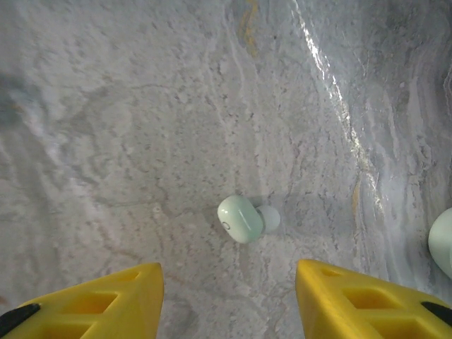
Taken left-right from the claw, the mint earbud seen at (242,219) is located 0.6 cm right.
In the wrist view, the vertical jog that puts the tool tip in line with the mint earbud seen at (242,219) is 0.4 cm up.
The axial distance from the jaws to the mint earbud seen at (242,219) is 2.6 cm.
